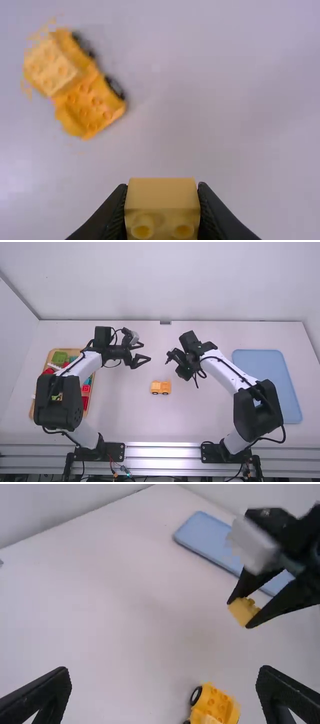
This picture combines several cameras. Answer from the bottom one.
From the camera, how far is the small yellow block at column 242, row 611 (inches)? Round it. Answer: 9 in
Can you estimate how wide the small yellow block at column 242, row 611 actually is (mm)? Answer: 31 mm
